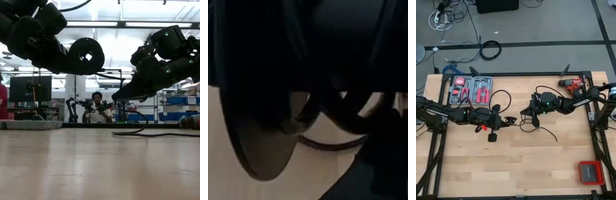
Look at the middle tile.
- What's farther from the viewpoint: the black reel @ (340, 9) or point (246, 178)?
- Point (246, 178) is further.
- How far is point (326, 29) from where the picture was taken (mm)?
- Point (326, 29) sits about 100 millimeters away.
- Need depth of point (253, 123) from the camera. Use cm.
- Close to 9.5 centimeters.
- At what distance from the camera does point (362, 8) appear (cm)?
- The depth is 9.8 centimeters.
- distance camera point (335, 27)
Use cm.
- It's 10.0 centimeters away.
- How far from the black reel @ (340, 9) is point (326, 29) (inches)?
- Roughly 0.3 inches.
